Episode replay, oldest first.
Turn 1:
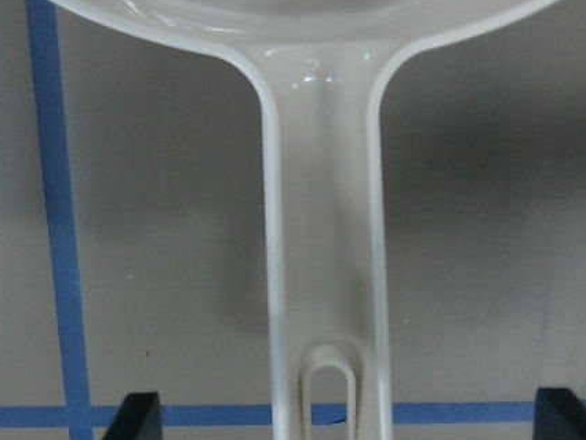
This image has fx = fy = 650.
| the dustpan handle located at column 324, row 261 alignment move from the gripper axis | left: 0.2 in / up: 1.2 in |
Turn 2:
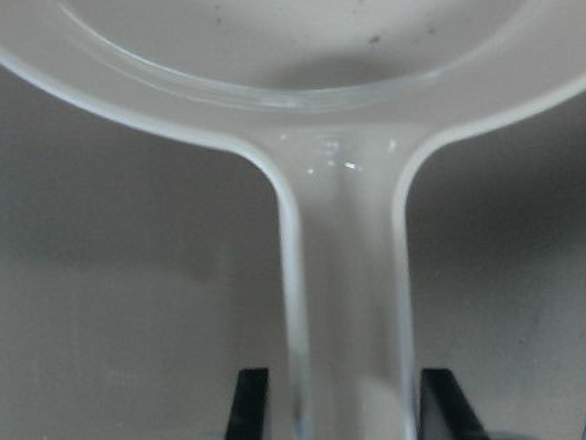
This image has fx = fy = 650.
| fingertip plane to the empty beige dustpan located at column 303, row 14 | 2.6 in |
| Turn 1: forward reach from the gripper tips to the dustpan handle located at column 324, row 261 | 0.6 in |
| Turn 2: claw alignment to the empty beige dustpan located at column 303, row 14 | left: 0.5 in / up: 3.9 in |
